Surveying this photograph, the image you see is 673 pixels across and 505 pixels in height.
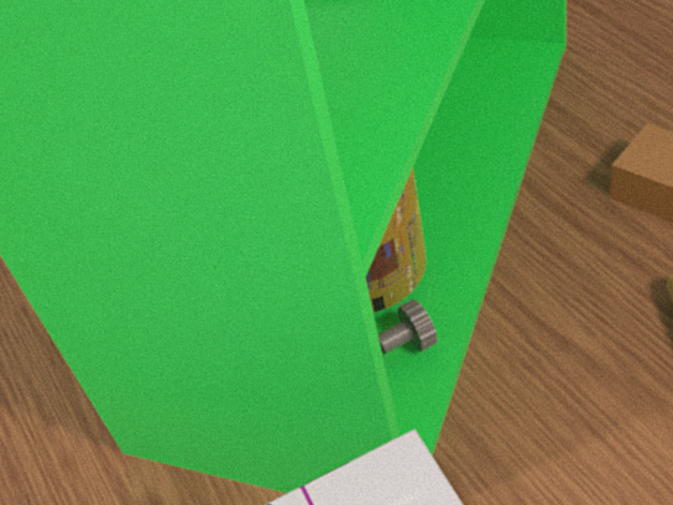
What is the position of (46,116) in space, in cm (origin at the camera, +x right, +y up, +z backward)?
(-10.4, 4.9, -35.0)

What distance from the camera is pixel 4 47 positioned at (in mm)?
330

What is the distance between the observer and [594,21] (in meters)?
0.759

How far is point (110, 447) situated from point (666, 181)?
36.7 centimetres

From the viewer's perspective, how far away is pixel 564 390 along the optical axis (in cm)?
53.2

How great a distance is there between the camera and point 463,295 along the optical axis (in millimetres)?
580

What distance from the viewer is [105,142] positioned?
349mm

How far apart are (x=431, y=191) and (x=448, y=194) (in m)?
0.012

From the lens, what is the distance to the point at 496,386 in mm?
541

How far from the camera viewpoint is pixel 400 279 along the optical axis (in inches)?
22.27

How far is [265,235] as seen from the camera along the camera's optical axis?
357mm

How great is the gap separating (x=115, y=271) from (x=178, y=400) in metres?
0.096

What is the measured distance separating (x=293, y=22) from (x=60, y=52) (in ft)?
0.296

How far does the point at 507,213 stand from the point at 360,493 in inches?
12.98

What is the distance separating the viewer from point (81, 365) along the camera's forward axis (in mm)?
489

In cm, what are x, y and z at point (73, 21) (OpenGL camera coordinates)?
(-8.3, 7.3, -30.9)

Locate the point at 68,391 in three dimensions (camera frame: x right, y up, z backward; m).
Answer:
(-0.163, -0.085, -0.592)
